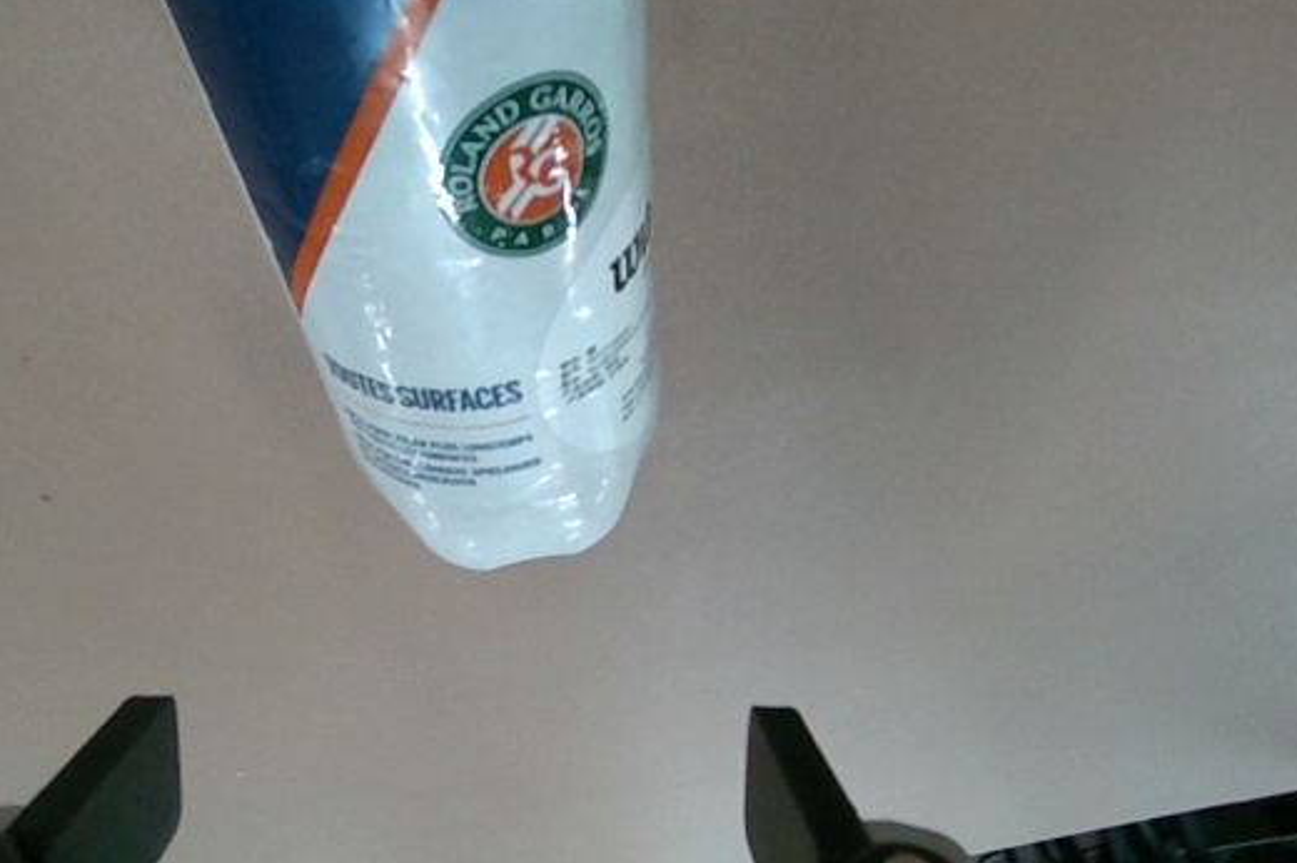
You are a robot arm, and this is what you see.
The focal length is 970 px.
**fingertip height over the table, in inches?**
4.9

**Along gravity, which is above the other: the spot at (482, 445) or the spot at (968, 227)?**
spot at (482, 445)

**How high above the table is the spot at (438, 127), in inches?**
2.9

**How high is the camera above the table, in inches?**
7.3

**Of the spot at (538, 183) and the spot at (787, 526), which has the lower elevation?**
spot at (787, 526)

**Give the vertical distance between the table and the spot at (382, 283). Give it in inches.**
2.8

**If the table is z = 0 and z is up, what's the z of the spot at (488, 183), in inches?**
2.9

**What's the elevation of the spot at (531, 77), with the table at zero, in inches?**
2.8

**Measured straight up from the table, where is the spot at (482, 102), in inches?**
2.9

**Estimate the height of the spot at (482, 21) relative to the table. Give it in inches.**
2.8

